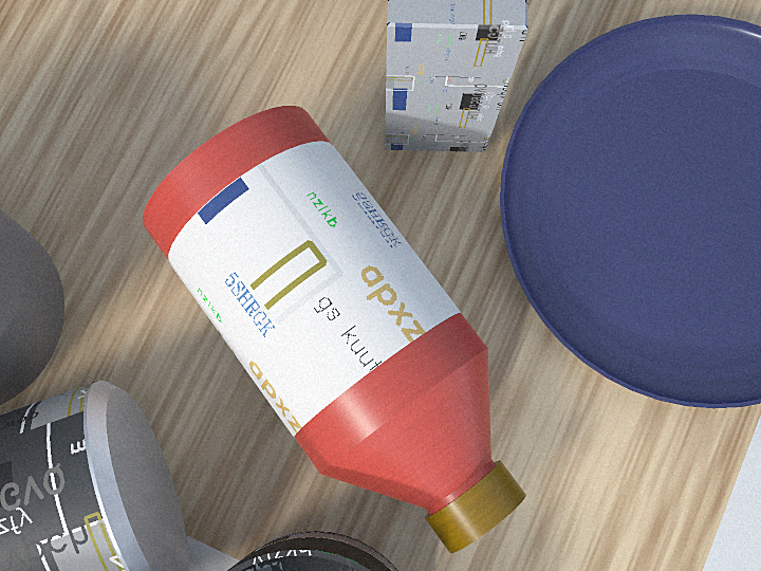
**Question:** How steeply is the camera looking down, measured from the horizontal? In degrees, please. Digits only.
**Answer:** 80

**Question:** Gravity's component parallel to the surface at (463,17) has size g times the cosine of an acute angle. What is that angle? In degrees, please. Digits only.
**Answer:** 90

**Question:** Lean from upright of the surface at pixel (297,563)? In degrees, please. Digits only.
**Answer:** 90

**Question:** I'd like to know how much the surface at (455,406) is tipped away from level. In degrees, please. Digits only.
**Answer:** 43

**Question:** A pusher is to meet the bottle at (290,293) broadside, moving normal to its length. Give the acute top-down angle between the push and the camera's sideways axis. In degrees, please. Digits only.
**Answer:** 37

